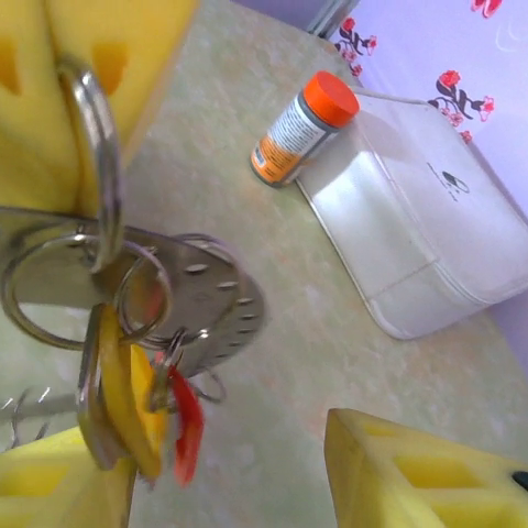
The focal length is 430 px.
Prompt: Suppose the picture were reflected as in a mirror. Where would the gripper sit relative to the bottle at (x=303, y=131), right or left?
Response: Right.

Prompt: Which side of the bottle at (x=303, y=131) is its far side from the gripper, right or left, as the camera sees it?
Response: Right.

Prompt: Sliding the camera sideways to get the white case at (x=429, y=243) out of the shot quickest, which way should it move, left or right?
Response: Left.

